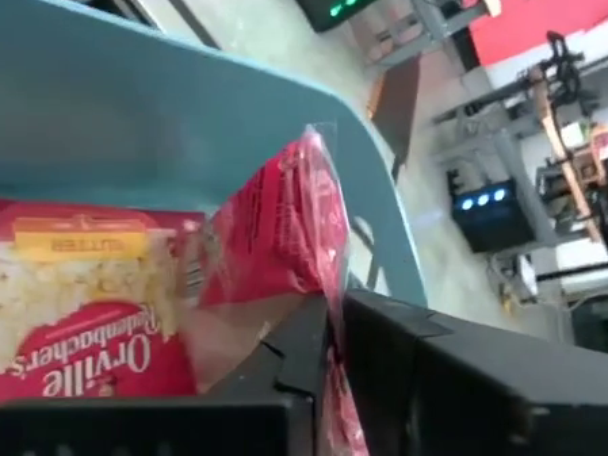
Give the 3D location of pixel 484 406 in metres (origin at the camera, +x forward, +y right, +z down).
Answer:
(0.035, 0.014, 0.014)

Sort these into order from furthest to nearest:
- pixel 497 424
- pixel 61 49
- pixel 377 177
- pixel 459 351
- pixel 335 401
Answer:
pixel 377 177 → pixel 61 49 → pixel 335 401 → pixel 459 351 → pixel 497 424

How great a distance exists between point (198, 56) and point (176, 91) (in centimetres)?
2.1

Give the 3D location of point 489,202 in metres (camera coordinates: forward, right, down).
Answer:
(2.901, 1.210, -0.168)

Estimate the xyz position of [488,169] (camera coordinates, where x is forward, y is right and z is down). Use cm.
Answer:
(333.4, 138.0, -43.7)

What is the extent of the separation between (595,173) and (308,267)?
3799 millimetres

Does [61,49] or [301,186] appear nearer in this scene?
[301,186]

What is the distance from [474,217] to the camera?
298.7 centimetres

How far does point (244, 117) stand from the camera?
21.1cm

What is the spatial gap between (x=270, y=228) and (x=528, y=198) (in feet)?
10.14

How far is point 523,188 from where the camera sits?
282.4 cm

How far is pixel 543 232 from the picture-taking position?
2955 millimetres

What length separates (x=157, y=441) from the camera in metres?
0.04

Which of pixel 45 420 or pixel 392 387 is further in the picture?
pixel 392 387

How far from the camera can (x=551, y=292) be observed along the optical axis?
3795 mm

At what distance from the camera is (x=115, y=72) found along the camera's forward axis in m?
0.15

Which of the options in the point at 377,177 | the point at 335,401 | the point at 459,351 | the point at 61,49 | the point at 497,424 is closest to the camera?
the point at 497,424

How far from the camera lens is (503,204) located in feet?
9.45

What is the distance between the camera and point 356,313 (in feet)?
0.29

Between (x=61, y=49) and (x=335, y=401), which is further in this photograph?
(x=61, y=49)

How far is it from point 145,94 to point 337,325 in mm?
126

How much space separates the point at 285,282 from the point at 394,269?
0.16m
